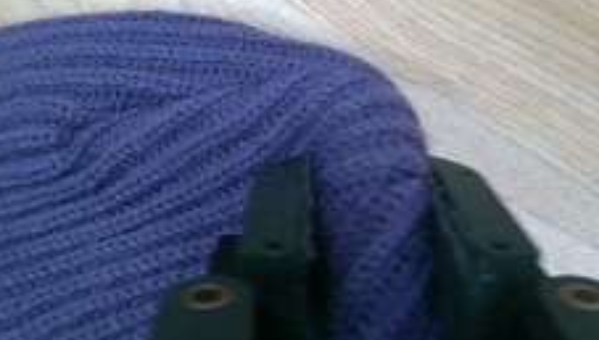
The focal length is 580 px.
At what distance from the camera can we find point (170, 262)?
0.103 m

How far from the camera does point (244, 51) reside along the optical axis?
0.115 metres

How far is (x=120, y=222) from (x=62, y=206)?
0.044 feet

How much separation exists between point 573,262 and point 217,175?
7.1 centimetres

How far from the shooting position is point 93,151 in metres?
0.114

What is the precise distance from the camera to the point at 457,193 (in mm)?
87

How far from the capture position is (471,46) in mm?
126

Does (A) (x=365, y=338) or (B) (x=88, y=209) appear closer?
(A) (x=365, y=338)

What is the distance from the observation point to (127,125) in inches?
4.46

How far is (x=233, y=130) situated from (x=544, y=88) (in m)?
0.067

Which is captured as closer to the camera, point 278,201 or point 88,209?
point 278,201

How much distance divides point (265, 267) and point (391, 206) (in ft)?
0.086

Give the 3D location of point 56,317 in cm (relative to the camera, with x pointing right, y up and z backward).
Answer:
(-4.3, -2.6, -10.3)

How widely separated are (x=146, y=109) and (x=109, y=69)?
13 millimetres

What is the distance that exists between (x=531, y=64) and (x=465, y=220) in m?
0.059

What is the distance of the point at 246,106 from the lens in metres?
0.109

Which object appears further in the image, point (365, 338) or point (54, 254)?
point (54, 254)

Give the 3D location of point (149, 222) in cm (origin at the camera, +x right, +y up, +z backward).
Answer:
(-2.8, -1.0, -10.7)

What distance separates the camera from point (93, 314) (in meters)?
0.101

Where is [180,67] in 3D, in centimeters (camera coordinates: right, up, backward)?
(-2.4, 2.1, -11.6)

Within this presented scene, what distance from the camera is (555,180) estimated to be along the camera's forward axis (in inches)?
4.55
